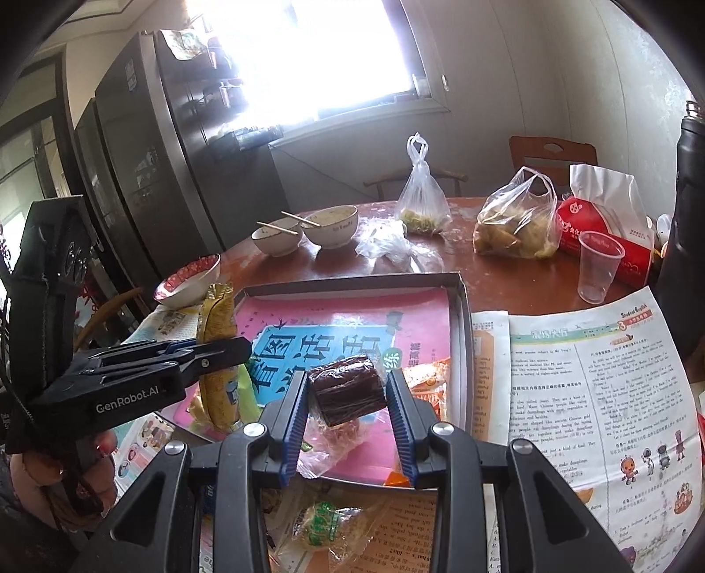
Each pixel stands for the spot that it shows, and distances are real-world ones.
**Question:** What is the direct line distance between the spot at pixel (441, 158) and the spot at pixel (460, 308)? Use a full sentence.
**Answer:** A string stretched from the spot at pixel (441, 158) to the spot at pixel (460, 308) would measure 1110mm.

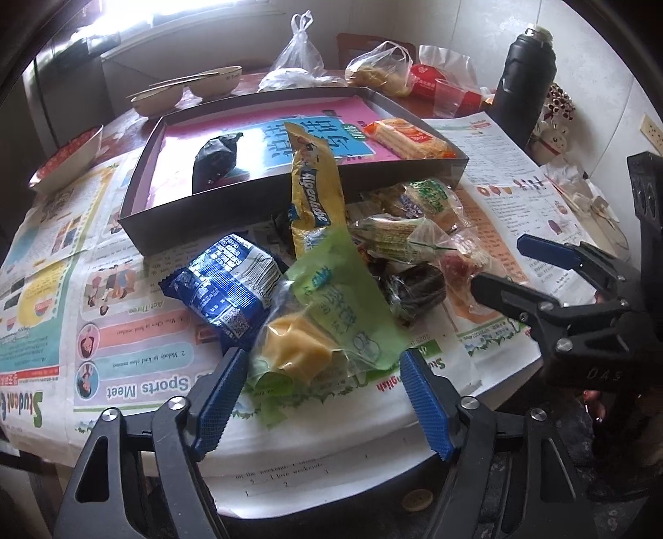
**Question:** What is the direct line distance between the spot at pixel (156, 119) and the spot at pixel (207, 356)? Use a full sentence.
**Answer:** A string stretched from the spot at pixel (156, 119) to the spot at pixel (207, 356) would measure 491mm.

